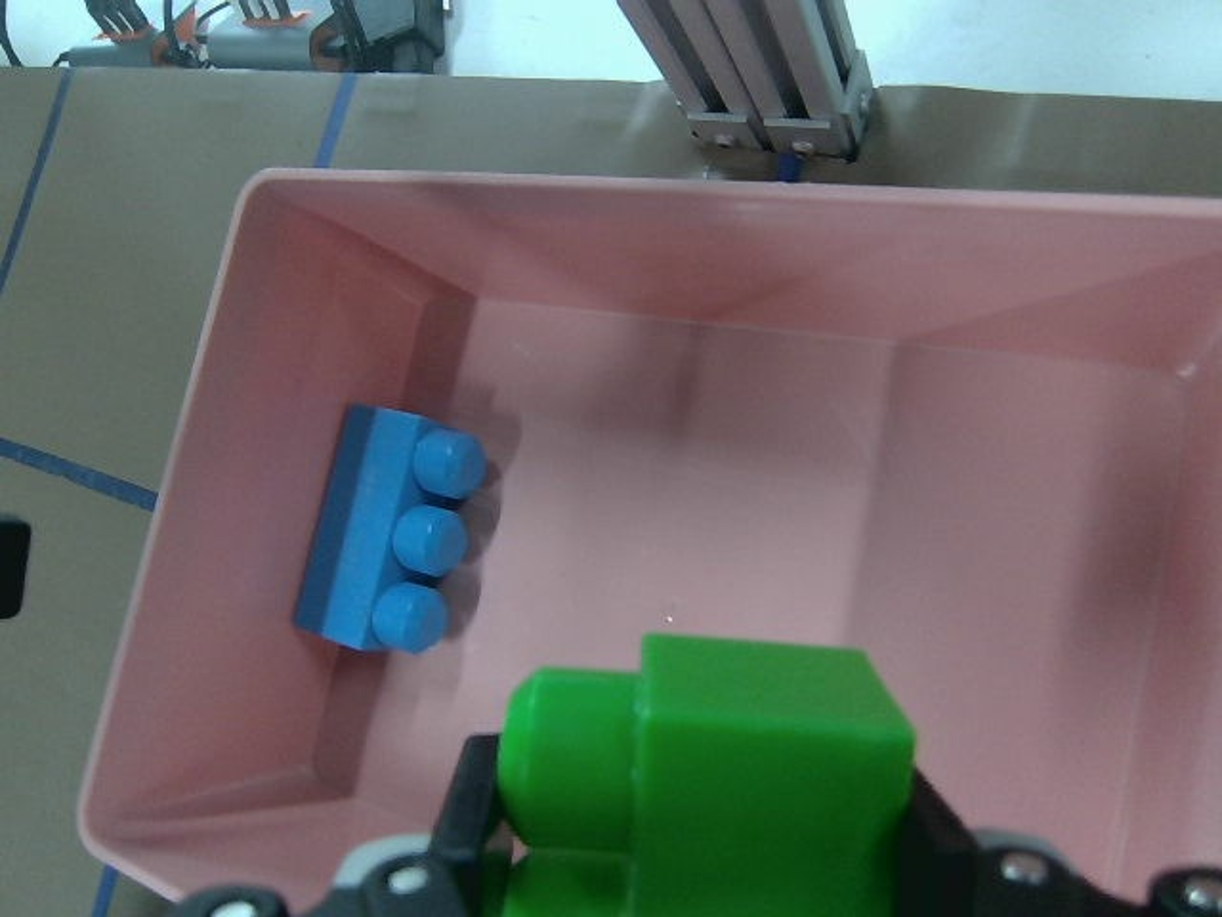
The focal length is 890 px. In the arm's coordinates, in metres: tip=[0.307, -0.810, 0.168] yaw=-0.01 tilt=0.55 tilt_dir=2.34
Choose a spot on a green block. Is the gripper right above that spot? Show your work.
Green block: at (736, 774)
Spot straight below the gripper: (680, 778)
Error right in the image ≈ 0.020 m
Error up in the image ≈ 0.003 m
Image right, in the arm's axes = (cos(yaw), sin(yaw)) = (cos(-0.01), sin(-0.01)) = (1.000, -0.010)
Image up, in the arm's axes = (-sin(yaw), cos(yaw)) = (0.010, 1.000)
Move = error right · image right + error up · image up = 0.020 · (1.000, -0.010) + 0.003 · (0.010, 1.000) = (0.020, 0.003) m
Target = tip + move = (0.307, -0.810) + (0.020, 0.003) = (0.327, -0.807) m
Distance to move = √(0.020² + 0.003²) = 0.02022 m
Lined up (within 0.02 m)? 0.02022 ≥ 0.02, so no
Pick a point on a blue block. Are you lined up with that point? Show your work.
Blue block: at (388, 535)
Spot straight below the gripper: (680, 778)
Error right in the image ≈ -0.165 m
Error up in the image ≈ 0.079 m
Image right, in the arm's axes = (cos(yaw), sin(yaw)) = (cos(-0.01), sin(-0.01)) = (1.000, -0.010)
Image up, in the arm's axes = (-sin(yaw), cos(yaw)) = (0.010, 1.000)
Move = error right · image right + error up · image up = -0.165 · (1.000, -0.010) + 0.079 · (0.010, 1.000) = (-0.164, 0.081) m
Target = tip + move = (0.307, -0.810) + (-0.164, 0.081) = (0.143, -0.729) m
Distance to move = √((-0.164)² + 0.081²) = 0.183 m
Lined up (within 0.02 m)? 0.183 ≥ 0.02, so no
